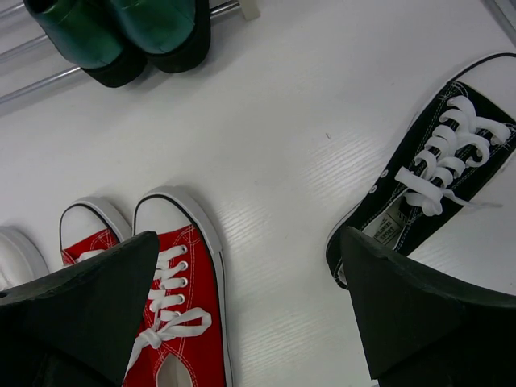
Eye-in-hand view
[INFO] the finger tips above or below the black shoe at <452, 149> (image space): Below.
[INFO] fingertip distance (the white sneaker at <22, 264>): 408 mm.
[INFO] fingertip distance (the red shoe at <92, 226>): 267 mm.
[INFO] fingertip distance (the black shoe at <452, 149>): 194 mm.
